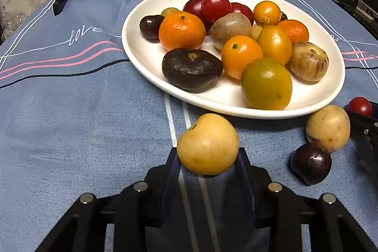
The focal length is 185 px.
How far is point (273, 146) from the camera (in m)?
0.134
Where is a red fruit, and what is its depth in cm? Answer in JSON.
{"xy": [359, 106], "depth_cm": 14.1}
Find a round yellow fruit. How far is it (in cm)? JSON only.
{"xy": [207, 143], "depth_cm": 10.0}
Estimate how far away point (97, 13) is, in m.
0.237
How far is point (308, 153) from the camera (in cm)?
11.2
